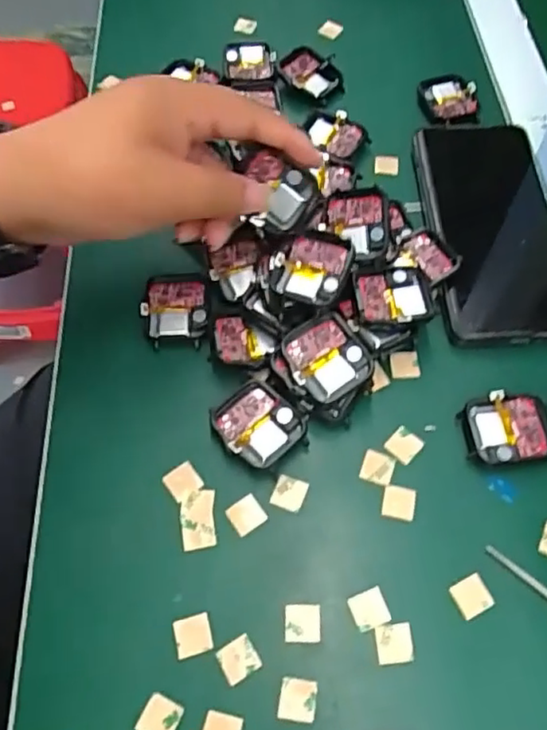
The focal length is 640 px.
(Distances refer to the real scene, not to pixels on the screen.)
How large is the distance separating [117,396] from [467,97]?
1.039 ft

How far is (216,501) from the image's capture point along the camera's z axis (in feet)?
1.06

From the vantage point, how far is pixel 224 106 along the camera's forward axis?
0.30 m

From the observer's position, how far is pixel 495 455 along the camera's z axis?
321mm

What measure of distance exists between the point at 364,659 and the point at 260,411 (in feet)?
0.41

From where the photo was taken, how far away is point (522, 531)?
31.0 cm

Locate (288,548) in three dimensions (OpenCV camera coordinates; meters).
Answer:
(0.008, 0.088, 0.311)

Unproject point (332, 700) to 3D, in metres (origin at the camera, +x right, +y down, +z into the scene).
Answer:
(0.026, 0.143, 0.280)

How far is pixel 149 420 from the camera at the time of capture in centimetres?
34.0

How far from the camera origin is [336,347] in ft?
1.09

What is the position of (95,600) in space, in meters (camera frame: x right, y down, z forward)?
(-0.081, 0.107, 0.303)

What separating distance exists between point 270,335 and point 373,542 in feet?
0.40

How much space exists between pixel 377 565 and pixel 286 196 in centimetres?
19.3

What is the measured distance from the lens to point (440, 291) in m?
0.38

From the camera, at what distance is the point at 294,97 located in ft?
1.50

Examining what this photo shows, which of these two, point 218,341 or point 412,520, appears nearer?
point 412,520

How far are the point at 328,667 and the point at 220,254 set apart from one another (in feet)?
0.73

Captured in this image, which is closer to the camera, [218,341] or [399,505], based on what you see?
[399,505]

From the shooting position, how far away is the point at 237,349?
1.149 feet

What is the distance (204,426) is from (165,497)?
1.59 inches
